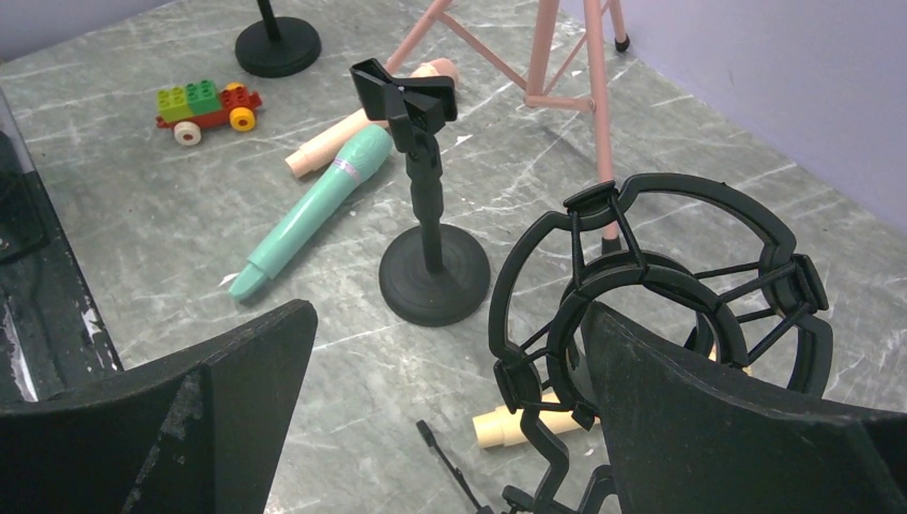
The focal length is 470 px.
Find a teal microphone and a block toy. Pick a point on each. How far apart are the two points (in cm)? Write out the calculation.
Teal microphone: pixel (364, 154), depth ≈ 49.8 cm
Block toy: pixel (197, 109), depth ≈ 53.4 cm
Difference in the image plane ≈ 21.1 cm
Depth difference = 53.4 - 49.8 = 3.6 cm
Distance = √(difference in the image plane² + depth difference²) = √(21.1² + 3.6²) = 21.4 cm
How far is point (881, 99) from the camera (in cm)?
45.3
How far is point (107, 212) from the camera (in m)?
0.50
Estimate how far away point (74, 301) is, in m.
0.45
